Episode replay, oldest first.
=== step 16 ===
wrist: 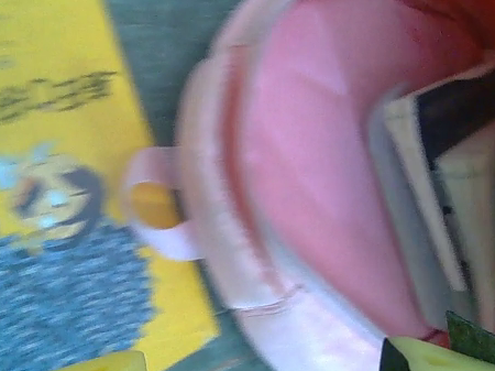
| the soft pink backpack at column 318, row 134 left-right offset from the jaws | 3.7 cm right. |
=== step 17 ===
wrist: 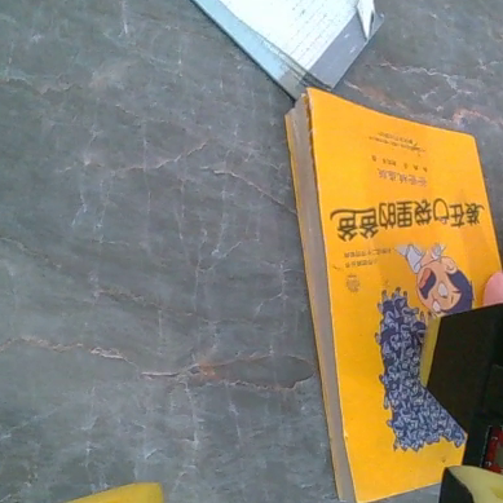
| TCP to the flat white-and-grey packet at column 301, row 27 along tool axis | 25.4 cm. |
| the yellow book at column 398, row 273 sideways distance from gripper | 5.3 cm right. |
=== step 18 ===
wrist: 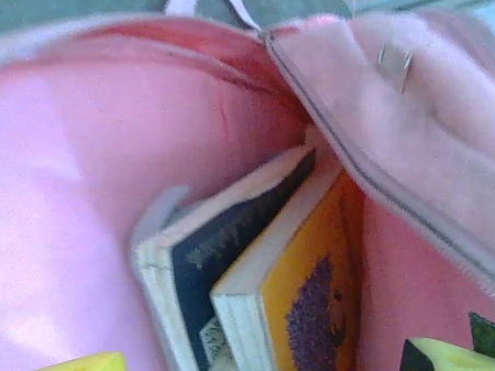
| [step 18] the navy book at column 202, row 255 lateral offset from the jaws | 3.0 cm left. |
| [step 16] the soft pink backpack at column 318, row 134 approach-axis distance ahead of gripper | 22.0 cm. |
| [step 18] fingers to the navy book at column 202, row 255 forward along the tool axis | 11.0 cm. |
